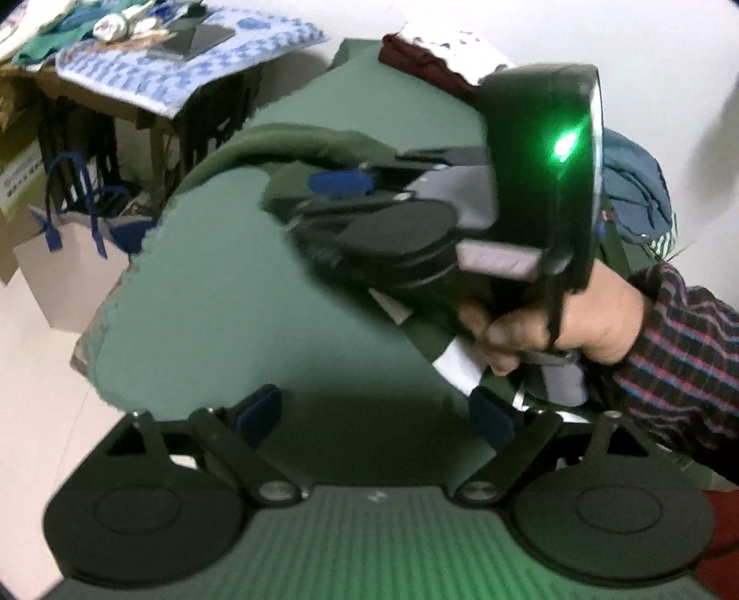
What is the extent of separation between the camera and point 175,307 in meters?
0.162

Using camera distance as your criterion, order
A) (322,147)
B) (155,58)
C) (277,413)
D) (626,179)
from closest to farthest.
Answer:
1. (277,413)
2. (322,147)
3. (155,58)
4. (626,179)

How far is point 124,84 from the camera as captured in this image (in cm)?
27.1

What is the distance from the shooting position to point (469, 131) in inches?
17.15

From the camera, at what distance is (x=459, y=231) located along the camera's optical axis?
0.429ft

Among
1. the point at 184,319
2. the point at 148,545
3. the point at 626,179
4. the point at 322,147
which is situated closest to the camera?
the point at 148,545

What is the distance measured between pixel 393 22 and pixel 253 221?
0.677 meters

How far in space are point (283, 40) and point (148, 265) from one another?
0.508m

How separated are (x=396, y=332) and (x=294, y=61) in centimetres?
79.4

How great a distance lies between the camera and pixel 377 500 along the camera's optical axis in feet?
0.191

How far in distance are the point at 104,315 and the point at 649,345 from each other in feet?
0.992

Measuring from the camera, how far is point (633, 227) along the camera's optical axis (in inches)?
20.60

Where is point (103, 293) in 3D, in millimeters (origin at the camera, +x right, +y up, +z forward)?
(-619, 38, 595)

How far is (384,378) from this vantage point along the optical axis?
7.67 inches

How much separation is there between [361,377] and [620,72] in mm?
871

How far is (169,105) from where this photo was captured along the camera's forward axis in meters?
0.294

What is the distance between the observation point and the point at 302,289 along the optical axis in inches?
7.88

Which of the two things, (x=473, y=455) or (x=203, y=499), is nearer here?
(x=203, y=499)

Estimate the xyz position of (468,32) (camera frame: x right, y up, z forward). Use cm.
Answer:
(17.4, 53.5, 48.6)

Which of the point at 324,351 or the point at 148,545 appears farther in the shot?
the point at 324,351

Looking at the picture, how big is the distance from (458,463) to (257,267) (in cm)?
16.5

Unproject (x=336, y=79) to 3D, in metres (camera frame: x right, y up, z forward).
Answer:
(-0.054, 0.301, 0.375)

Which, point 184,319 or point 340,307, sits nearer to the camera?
point 184,319
